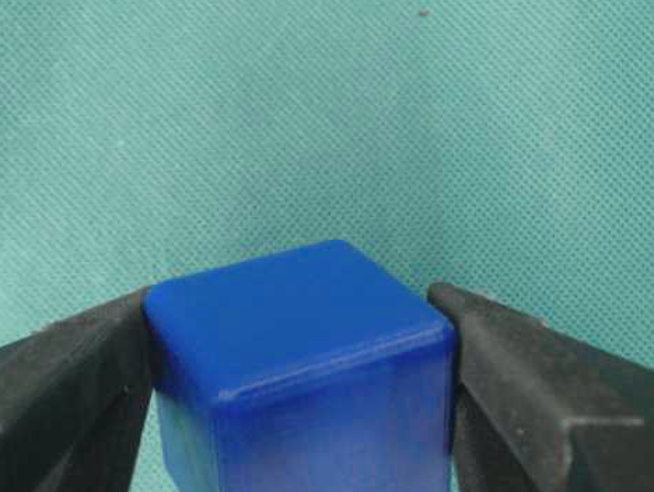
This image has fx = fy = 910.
Query: From the camera's point of view, is the surface at [269, 440] more than 48 mm away?
Result: yep
Query: Measure how far the surface at [269, 440] and the blue block at [301, 410] are from each other. Reply in plain English.
Result: The Euclidean distance from the surface at [269, 440] to the blue block at [301, 410] measures 6 mm.
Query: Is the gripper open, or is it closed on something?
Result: It looks closed on the blue block, with a finger against each side.
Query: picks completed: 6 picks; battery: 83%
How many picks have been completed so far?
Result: 6 picks
Query: Depth-wise, which is further back, the blue block at [301, 410] or the surface at [541, 255]? Reply in plain English.
Result: From the camera's viewpoint, the farther of the blue block at [301, 410] and the surface at [541, 255] is the surface at [541, 255].
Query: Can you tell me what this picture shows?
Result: A blue block sits between two dark gripper fingers above a teal, dotted-texture surface.
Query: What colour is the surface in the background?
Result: Teal green
